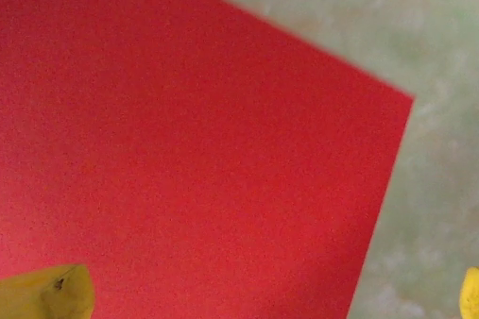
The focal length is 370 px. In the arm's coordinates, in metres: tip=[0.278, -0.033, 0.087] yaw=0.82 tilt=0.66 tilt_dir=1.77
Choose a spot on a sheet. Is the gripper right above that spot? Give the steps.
Sheet: at (177, 164)
Spot straight below the gripper: (208, 215)
Error right in the picture ~ -0.014 m
Error up in the picture ~ 0.022 m
Picture right, in the arm's axes = (cos(yaw), sin(yaw)) = (cos(0.82), sin(0.82)) = (0.682, 0.731)
Picture up, in the arm's axes = (-sin(yaw), cos(yaw)) = (-0.731, 0.682)
Move = error right * picture right + error up * picture up = -0.014 * (0.682, 0.731) + 0.022 * (-0.731, 0.682) = (-0.026, 0.005) m
Target = tip + move = (0.278, -0.033) + (-0.026, 0.005) = (0.252, -0.028) m
Distance to move = sqrt((-0.026)**2 + 0.005**2) = 0.026 m
Lined up (within 0.02 m)? 0.026 >= 0.02, so no
